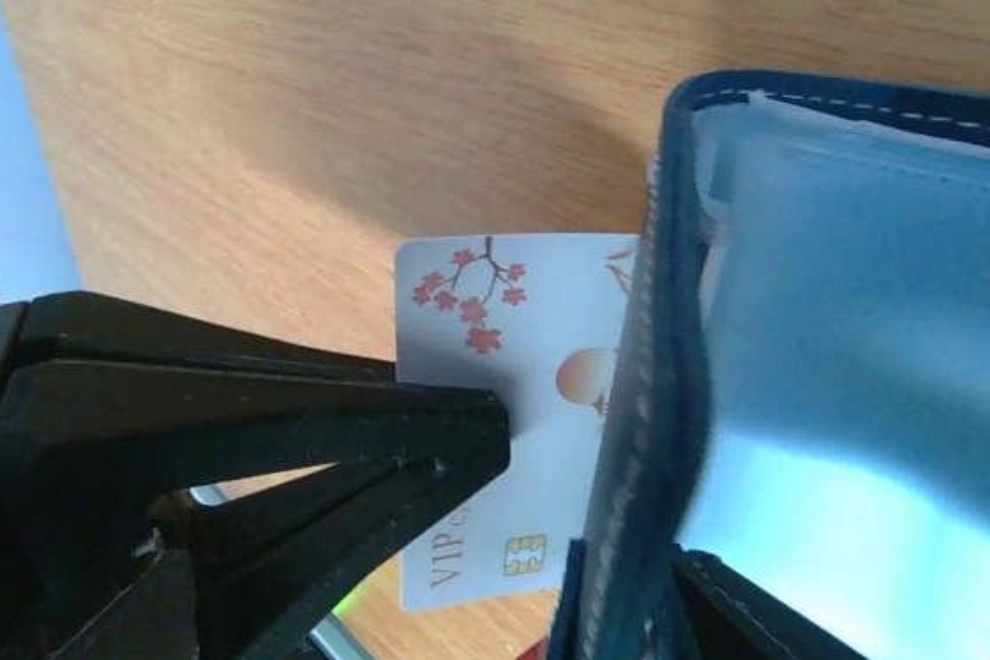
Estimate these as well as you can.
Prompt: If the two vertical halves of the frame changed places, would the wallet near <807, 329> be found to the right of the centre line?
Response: no

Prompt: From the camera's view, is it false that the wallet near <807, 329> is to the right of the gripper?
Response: no

